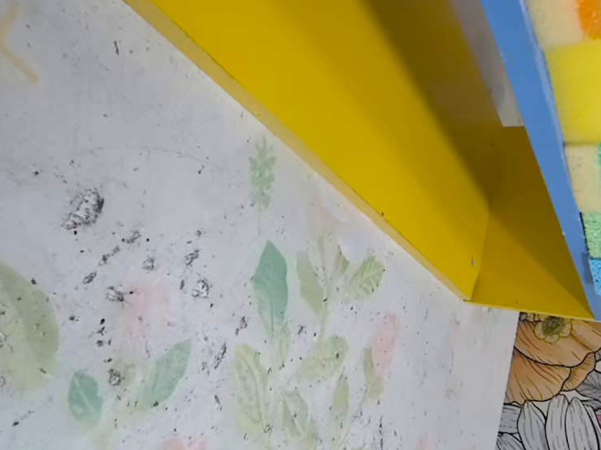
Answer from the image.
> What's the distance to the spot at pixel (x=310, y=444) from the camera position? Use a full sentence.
Along the camera's viewing axis, the spot at pixel (x=310, y=444) is 349 millimeters out.
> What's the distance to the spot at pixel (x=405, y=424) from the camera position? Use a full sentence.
Along the camera's viewing axis, the spot at pixel (x=405, y=424) is 477 millimeters out.
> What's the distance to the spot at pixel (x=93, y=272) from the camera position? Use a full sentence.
Along the camera's viewing axis, the spot at pixel (x=93, y=272) is 214 millimeters out.
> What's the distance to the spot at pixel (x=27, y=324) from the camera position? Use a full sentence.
Along the camera's viewing axis, the spot at pixel (x=27, y=324) is 194 millimeters out.
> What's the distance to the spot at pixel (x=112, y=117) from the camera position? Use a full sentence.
Along the camera's viewing axis, the spot at pixel (x=112, y=117) is 220 millimeters out.
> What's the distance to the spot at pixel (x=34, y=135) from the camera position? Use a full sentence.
Along the camera's viewing axis, the spot at pixel (x=34, y=135) is 195 millimeters out.
